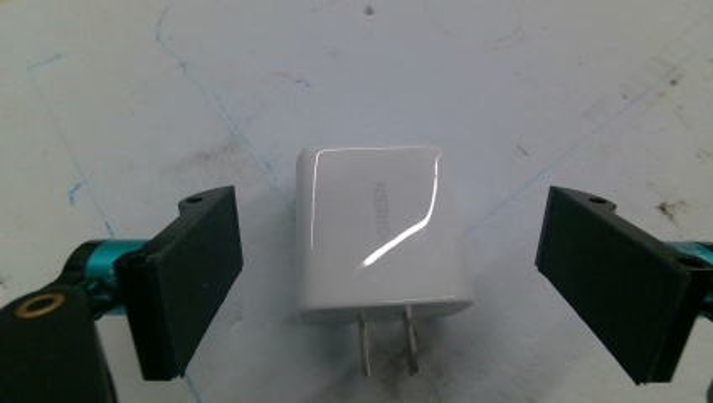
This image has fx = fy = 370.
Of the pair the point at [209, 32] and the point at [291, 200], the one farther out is the point at [209, 32].
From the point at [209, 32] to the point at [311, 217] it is 12.0 centimeters.
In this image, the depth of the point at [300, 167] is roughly 10.9 centimeters.
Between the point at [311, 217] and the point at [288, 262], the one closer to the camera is the point at [311, 217].
